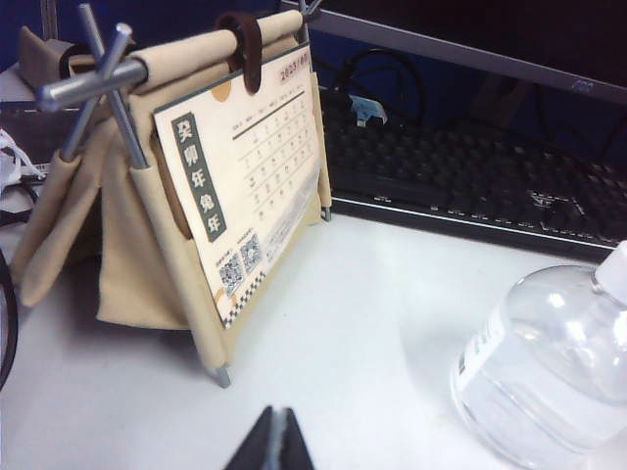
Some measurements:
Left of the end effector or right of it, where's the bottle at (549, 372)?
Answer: Right.
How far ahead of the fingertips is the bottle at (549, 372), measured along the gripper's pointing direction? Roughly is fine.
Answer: ~9 cm.
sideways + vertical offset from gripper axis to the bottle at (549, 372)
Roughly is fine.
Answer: Right 12 cm and down 8 cm.
